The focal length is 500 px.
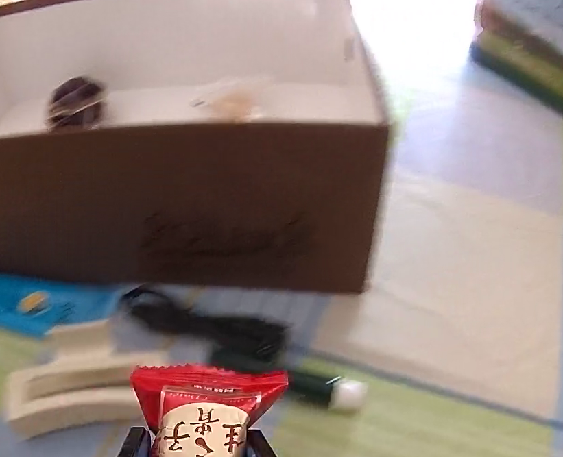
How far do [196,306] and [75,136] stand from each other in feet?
0.414

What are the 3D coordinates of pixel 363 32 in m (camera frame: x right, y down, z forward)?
(0.055, -0.126, 0.308)

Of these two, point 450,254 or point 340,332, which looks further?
point 450,254

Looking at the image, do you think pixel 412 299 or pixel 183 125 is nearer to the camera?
pixel 183 125

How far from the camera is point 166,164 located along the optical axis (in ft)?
0.781

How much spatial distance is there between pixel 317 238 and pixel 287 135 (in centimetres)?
6.7

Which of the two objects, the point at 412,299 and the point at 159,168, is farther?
the point at 412,299

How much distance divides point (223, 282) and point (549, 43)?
1.310 feet

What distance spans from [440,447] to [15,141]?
26.2 centimetres

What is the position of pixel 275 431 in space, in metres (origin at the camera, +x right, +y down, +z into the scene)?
(-0.001, 0.102, 0.244)

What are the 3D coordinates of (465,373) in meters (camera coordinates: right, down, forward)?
(0.105, 0.076, 0.266)

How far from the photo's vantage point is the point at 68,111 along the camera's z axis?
40.2 centimetres

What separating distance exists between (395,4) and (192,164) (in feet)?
1.838

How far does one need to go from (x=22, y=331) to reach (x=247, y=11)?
318 millimetres

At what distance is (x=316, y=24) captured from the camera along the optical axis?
0.425m

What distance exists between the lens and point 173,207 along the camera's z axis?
260 mm

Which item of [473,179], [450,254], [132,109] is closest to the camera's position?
[450,254]

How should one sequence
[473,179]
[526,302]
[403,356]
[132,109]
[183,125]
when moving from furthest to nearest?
[132,109]
[473,179]
[526,302]
[403,356]
[183,125]

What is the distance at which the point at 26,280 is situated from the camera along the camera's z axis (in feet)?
0.990

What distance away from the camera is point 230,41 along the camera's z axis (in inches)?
17.41

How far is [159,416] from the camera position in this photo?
0.125 metres

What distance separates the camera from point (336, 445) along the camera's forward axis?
23.8 centimetres

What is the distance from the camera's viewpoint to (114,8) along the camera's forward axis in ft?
1.367
